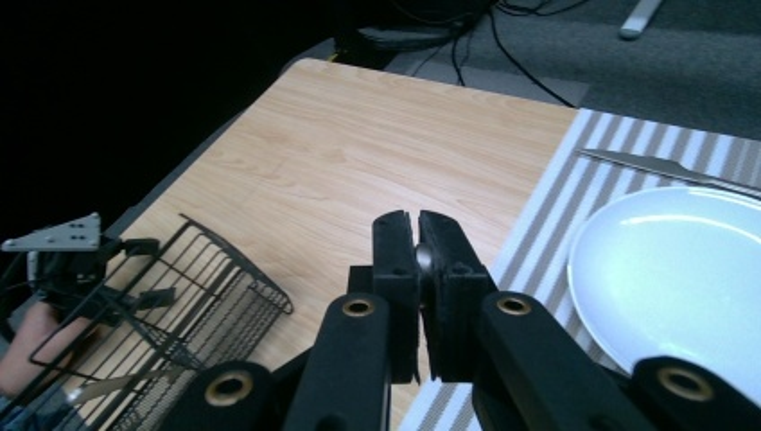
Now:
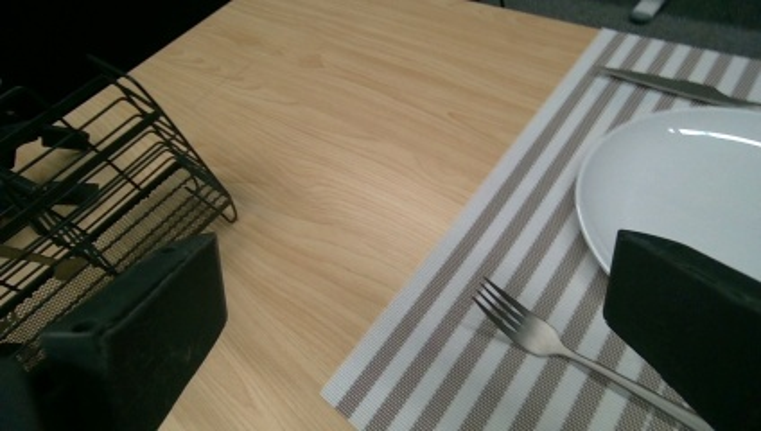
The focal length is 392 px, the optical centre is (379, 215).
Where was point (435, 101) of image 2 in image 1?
[444, 189]
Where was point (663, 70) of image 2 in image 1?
[634, 148]
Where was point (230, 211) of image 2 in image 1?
[288, 306]
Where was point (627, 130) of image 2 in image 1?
[606, 212]
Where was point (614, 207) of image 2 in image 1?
[601, 282]
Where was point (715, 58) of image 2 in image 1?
[677, 132]
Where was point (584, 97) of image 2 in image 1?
[570, 178]
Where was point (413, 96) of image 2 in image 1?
[426, 185]
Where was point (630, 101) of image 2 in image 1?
[609, 179]
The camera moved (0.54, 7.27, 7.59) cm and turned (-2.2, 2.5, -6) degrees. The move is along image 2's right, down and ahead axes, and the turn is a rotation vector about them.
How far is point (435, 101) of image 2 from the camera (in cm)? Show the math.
Match in image 1: (444, 189)
Lens distortion: small
With the camera's turn undone = (444, 189) rotated by (2.2, -2.5, 6) degrees = (430, 180)
Parallax in y = 180 - 101 = 79 px
Pixels from centre = 180 - 215 = -35 px
Depth = (focal length * move down - pixels from centre * move ahead) / parallax = (392 * 7.27 - (-35) * 7.59) / 79 = (2849.84 - (-265.65)) / 79 = 3115.49 / 79 = 39.4 cm
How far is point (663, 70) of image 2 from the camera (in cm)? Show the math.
Match in image 1: (634, 148)
Lens distortion: small
With the camera's turn undone = (634, 148) rotated by (2.2, -2.5, 6) degrees = (618, 160)
Parallax in y = 160 - 70 = 90 px
Pixels from centre = 160 - 215 = -55 px
Depth = (focal length * move down - pixels from centre * move ahead) / parallax = (392 * 7.27 - (-55) * 7.59) / 90 = (2849.84 - (-417.45)) / 90 = 3267.29 / 90 = 36.3 cm
